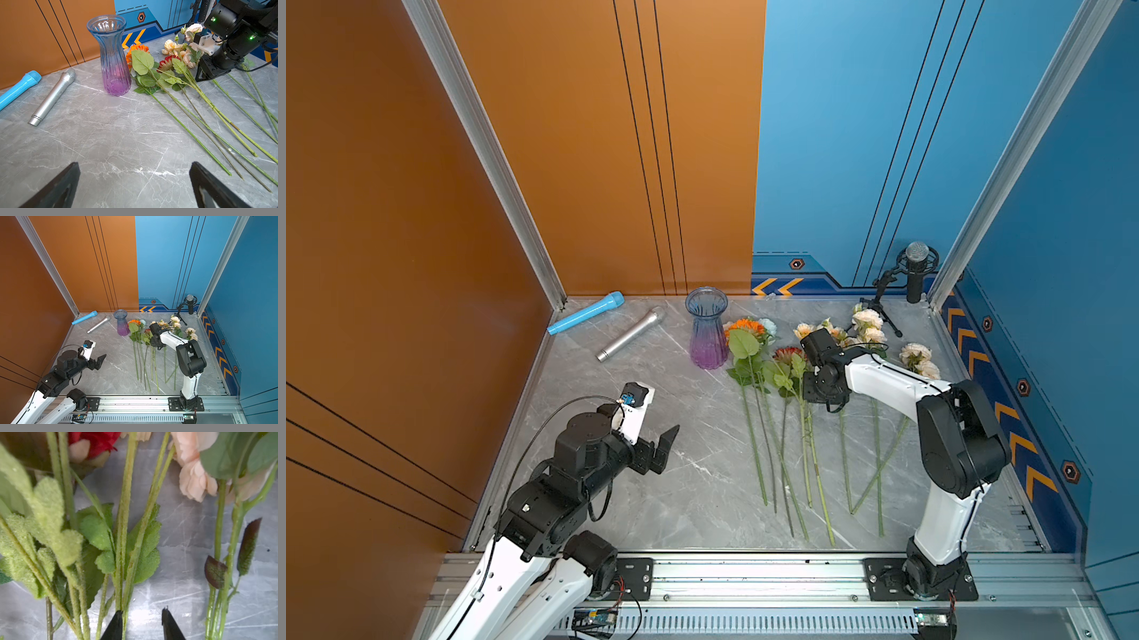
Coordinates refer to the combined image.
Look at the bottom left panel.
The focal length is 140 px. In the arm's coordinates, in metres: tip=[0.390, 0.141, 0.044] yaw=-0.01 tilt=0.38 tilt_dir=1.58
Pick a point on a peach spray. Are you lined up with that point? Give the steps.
Peach spray: at (123, 526)
Going straight down, the gripper lands at: (144, 595)
Error right in the image ≈ -0.015 m
Error up in the image ≈ 0.059 m
Image right, in the arm's axes = (cos(yaw), sin(yaw)) = (cos(-0.01), sin(-0.01)) = (1.000, -0.010)
Image up, in the arm's axes = (-sin(yaw), cos(yaw)) = (0.010, 1.000)
Move = error right × image right + error up × image up = -0.015 × (1.000, -0.010) + 0.059 × (0.010, 1.000) = (-0.014, 0.059) m
New position = tip + move = (0.390, 0.141) + (-0.014, 0.059) = (0.376, 0.200) m
Distance to move = √((-0.014)² + 0.059²) = 0.061 m
Lined up (within 0.02 m)? 0.061 ≥ 0.02, so no
